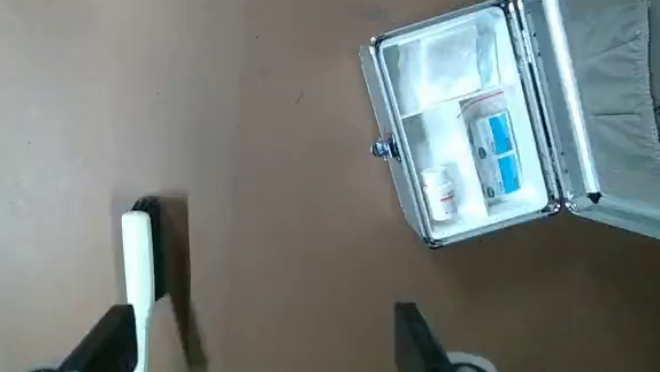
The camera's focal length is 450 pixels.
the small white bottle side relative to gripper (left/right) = right
